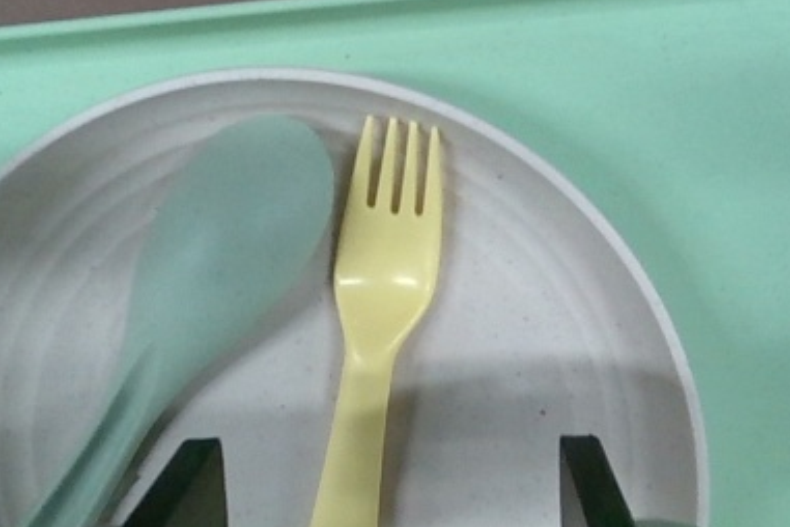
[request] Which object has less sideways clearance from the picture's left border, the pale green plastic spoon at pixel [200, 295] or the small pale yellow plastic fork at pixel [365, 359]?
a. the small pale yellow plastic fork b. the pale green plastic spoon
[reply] b
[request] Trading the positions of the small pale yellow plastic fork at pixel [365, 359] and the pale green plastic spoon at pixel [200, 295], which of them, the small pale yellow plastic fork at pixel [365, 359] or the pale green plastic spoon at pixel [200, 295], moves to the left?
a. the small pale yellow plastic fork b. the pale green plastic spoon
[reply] a
